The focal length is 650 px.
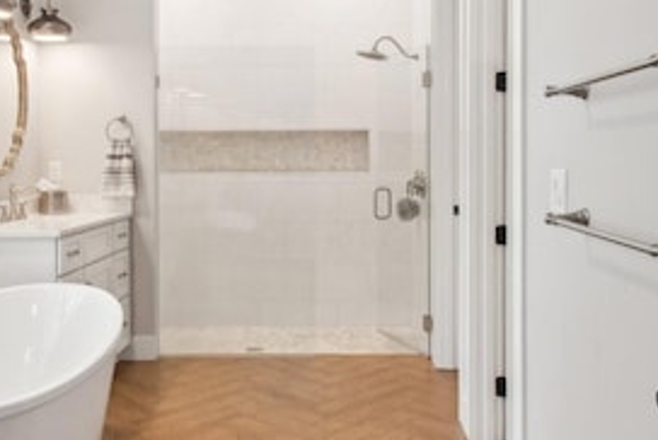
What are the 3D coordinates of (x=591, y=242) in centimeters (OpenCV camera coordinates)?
(59, 5, 150)

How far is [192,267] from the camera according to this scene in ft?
15.1

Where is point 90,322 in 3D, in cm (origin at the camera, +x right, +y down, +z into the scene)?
(-94, 39, 258)

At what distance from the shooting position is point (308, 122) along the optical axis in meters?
4.67

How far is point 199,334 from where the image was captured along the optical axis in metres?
4.55

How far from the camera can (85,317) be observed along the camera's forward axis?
2626mm

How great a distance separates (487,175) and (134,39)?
2.31 metres

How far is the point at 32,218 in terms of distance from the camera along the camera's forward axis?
349 centimetres

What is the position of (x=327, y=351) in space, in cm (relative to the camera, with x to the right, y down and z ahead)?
(-1, 82, 423)

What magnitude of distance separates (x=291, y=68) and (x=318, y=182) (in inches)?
33.7

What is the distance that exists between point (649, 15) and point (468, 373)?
6.58ft

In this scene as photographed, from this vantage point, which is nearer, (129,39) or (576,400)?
(576,400)

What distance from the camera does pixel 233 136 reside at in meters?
4.68

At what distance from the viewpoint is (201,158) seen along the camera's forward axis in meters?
4.66

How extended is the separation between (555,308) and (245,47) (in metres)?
3.49

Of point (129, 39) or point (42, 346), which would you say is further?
point (129, 39)

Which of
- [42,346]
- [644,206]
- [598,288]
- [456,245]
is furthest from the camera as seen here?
[456,245]

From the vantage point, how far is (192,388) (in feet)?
11.6

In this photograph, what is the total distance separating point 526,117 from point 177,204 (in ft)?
10.3

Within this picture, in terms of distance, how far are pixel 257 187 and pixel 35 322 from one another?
2.16 m

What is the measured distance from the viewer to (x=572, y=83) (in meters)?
1.55

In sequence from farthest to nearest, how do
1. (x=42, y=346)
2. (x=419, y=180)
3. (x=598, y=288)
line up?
(x=419, y=180)
(x=42, y=346)
(x=598, y=288)
